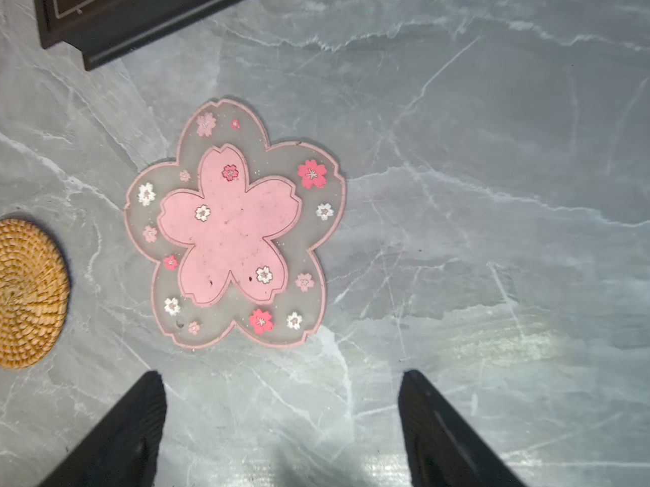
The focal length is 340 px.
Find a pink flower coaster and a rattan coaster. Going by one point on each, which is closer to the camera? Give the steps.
Pink flower coaster: at (230, 213), depth ≈ 22.4 cm
Rattan coaster: at (15, 289), depth ≈ 26.3 cm
Compare the depths: 22.4 < 26.3
Closer: pink flower coaster
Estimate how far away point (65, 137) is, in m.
0.264
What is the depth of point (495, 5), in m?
0.189
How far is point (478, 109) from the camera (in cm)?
18.9
